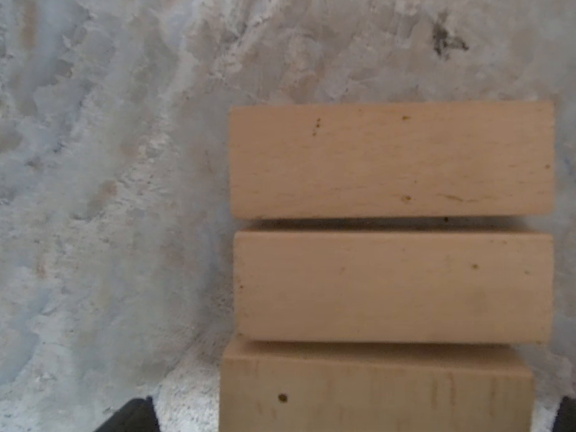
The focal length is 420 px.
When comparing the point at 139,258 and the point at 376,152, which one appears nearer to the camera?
the point at 376,152

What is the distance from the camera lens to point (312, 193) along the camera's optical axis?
0.099 m

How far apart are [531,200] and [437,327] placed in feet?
0.118

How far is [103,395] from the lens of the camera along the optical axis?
13.1 centimetres

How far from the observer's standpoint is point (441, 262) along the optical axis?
0.317 ft

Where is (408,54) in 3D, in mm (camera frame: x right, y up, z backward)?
(32, 39, -103)

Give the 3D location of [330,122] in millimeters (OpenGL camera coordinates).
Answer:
(10, 20, -96)

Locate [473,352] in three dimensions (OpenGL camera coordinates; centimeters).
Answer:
(4.8, -3.2, -10.3)

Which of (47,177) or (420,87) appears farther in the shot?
(47,177)

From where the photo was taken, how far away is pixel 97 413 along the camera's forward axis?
13.2 cm

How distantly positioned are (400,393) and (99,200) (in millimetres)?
92

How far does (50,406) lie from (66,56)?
0.297ft

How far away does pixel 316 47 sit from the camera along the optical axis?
0.108m

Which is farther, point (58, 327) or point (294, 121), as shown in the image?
point (58, 327)

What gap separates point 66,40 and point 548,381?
15.6 centimetres

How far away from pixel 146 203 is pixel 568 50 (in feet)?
0.387

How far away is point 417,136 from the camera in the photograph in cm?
9.3

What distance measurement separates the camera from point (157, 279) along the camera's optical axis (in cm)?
12.4

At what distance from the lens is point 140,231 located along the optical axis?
12.3 centimetres

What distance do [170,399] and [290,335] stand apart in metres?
0.045

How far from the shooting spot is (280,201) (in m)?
0.101
